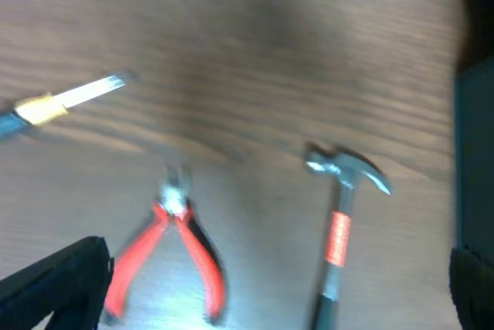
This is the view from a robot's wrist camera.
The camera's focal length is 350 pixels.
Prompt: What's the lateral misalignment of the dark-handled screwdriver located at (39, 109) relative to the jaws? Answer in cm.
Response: 16.6 centimetres left.

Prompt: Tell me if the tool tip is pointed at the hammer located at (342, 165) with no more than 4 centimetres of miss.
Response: No.

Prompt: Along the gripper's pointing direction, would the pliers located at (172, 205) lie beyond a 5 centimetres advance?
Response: Yes.

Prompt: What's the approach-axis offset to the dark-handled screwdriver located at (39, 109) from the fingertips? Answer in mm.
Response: 151 millimetres.

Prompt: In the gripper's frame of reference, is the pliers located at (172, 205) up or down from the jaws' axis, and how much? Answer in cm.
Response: 7.9 centimetres down.

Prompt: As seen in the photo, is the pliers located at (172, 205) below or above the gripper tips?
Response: Above.

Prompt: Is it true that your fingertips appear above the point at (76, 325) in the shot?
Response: Yes.

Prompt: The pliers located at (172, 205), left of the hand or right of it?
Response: Left.

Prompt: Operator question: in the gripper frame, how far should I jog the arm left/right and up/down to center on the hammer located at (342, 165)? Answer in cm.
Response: 4.6 centimetres right / 6.5 centimetres down.

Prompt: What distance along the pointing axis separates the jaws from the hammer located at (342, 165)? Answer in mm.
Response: 158 millimetres.

